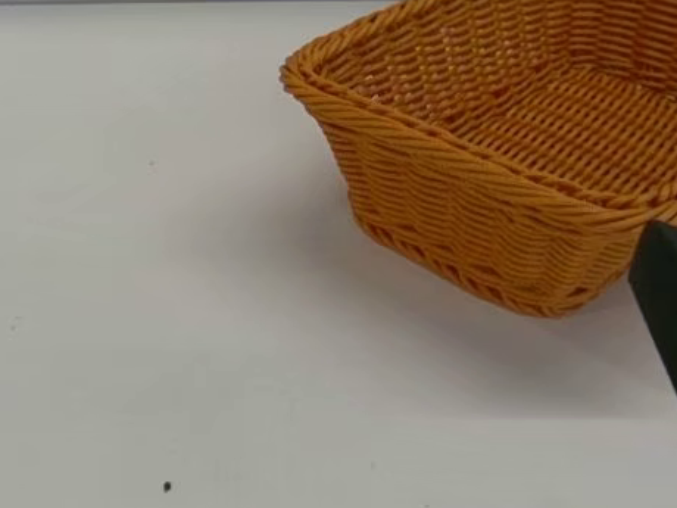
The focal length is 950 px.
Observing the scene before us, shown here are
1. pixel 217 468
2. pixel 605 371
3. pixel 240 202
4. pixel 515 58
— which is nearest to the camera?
pixel 217 468

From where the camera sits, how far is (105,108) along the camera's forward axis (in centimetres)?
58.3

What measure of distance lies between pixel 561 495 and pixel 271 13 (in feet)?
1.48

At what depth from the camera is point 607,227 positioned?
37.2 cm

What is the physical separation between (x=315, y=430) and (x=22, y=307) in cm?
15.4

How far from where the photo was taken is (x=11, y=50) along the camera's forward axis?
25.19 inches

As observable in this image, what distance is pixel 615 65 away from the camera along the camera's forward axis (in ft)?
2.06

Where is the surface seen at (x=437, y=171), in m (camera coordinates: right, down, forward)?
(0.040, -0.034, 0.410)

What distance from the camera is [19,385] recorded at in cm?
39.3

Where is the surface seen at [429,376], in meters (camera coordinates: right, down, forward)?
(0.038, 0.053, 0.419)

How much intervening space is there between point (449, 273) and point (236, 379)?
0.12m

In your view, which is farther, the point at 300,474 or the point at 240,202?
the point at 240,202

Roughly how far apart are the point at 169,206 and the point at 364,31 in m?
0.14

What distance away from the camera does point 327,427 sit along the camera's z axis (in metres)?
0.39

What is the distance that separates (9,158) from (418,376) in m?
0.28

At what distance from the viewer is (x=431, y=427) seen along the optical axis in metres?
0.40

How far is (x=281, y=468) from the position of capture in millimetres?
370

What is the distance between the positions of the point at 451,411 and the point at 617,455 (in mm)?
67

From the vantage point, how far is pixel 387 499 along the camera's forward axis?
36.3 cm

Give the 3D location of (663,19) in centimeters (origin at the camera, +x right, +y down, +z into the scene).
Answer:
(19.2, -14.0, 60.4)

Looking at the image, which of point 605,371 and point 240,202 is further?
point 240,202

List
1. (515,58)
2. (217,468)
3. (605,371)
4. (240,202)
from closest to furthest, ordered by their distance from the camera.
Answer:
(217,468) → (605,371) → (240,202) → (515,58)
